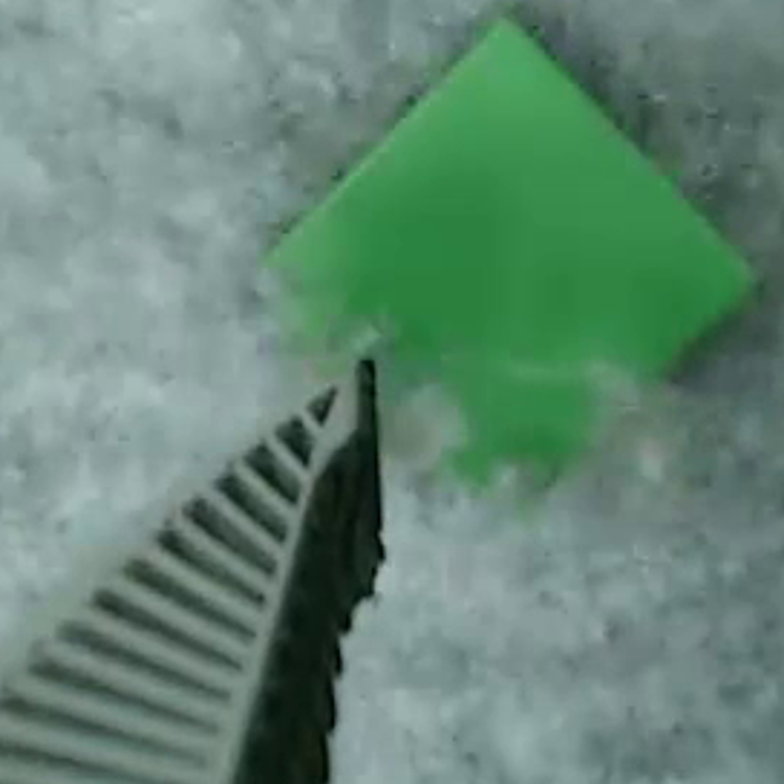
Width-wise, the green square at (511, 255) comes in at 1.3 in.
